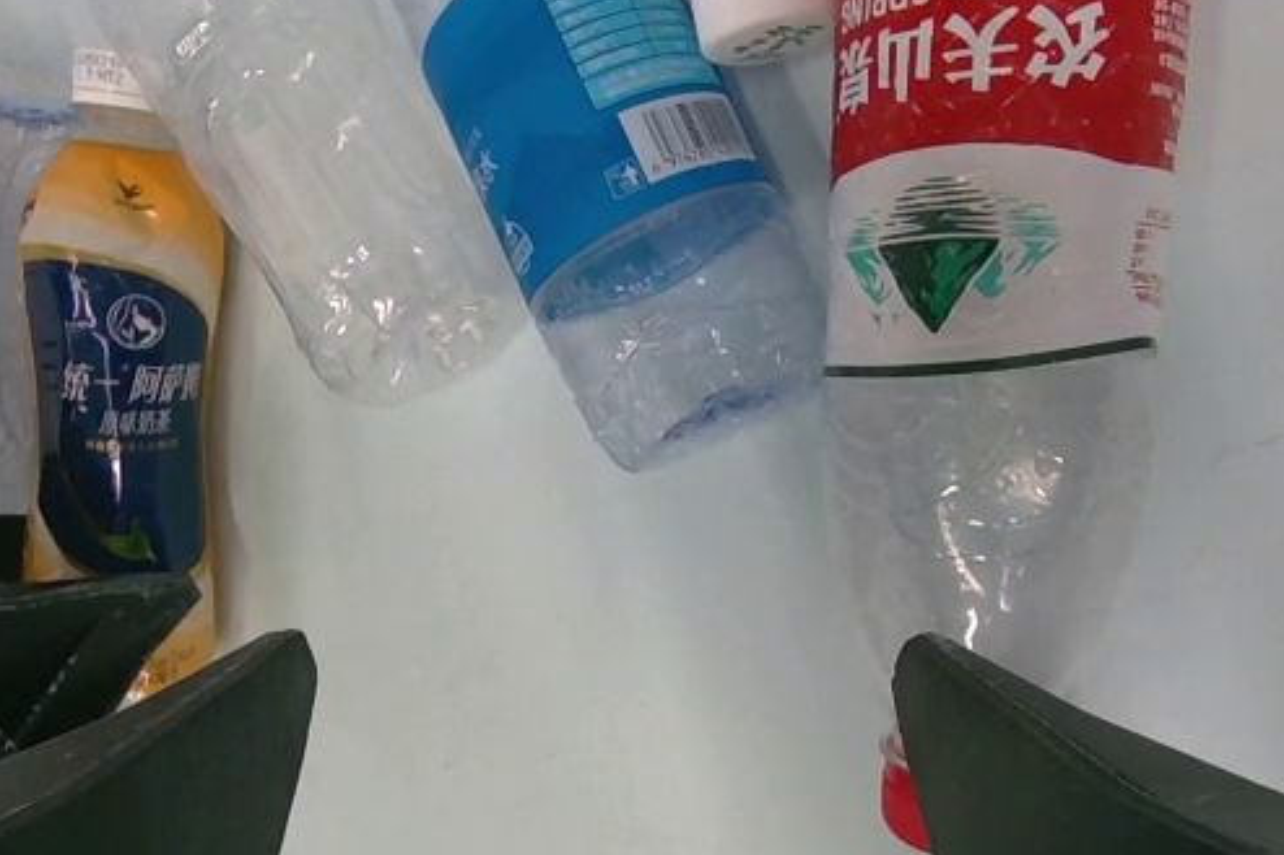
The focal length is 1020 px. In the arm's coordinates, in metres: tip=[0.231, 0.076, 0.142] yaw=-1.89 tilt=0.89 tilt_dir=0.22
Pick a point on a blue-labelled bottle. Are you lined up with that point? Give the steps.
Blue-labelled bottle: pixel (625, 185)
Spot straight below the gripper: (879, 529)
Offset right in the image ≈ -0.035 m
Offset up in the image ≈ 0.078 m
Image right, in the arm's axes = (cos(yaw), sin(yaw)) = (cos(-1.89), sin(-1.89)) = (-0.314, -0.949)
Image up, in the arm's axes = (-sin(yaw), cos(yaw)) = (0.949, -0.314)
Move = offset right × image right + offset up × image up = -0.035 × (-0.314, -0.949) + 0.078 × (0.949, -0.314) = (0.085, 0.009) m
Target = tip + move = (0.231, 0.076) + (0.085, 0.009) = (0.316, 0.085) m
Length of the move = √(0.085² + 0.009²) = 0.085 m
Lined up (within 0.02 m)? 0.085 ≥ 0.02, so no
